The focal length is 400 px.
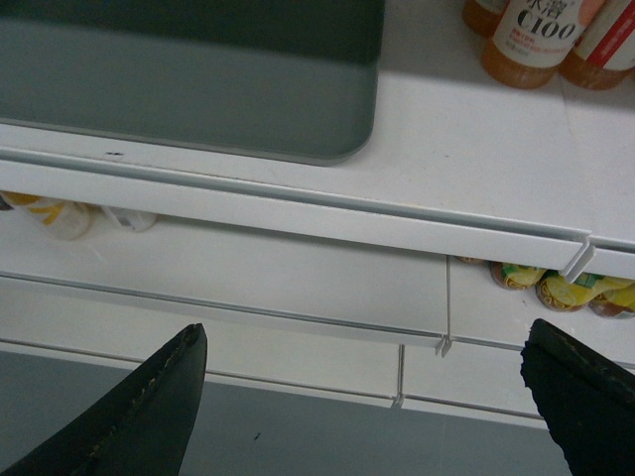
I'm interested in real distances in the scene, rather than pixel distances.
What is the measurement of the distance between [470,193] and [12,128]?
32.9 cm

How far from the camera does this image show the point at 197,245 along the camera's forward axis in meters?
0.571

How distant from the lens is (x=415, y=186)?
0.281 metres

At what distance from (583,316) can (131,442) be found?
62.9cm

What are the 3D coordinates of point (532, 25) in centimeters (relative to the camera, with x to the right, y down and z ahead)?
(15.6, -16.6, 29.9)

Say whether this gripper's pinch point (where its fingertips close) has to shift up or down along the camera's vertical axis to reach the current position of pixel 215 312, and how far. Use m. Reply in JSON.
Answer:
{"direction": "down", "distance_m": 0.069}

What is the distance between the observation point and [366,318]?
1.750 ft

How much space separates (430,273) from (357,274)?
0.105 metres

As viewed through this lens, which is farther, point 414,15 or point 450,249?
point 414,15

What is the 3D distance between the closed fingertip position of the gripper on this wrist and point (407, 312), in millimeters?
457

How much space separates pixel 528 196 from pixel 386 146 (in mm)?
108

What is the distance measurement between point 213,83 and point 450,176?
0.195 m

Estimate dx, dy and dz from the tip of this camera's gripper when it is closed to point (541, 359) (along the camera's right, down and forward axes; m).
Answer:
(0.041, 0.004, -0.010)

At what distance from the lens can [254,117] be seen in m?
0.295

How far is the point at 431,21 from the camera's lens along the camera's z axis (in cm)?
38.2

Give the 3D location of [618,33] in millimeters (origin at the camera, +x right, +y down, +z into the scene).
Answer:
(229, -166, 312)

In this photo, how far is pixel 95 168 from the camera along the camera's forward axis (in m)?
0.276

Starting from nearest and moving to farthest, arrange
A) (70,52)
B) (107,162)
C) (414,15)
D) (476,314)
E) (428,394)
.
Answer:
(107,162), (70,52), (414,15), (476,314), (428,394)

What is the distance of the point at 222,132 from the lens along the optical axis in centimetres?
28.4

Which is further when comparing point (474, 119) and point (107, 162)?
point (474, 119)

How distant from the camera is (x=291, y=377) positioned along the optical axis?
0.751m

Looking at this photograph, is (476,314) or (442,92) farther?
(476,314)

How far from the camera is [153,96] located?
29.9 cm

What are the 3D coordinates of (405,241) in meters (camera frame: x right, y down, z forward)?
(0.058, -0.002, 0.288)

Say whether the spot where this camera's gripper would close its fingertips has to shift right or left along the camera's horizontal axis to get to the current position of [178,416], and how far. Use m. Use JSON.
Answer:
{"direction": "left", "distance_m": 0.041}

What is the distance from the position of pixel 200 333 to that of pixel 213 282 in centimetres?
46.4

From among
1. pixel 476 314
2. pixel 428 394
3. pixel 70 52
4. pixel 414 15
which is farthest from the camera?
pixel 428 394
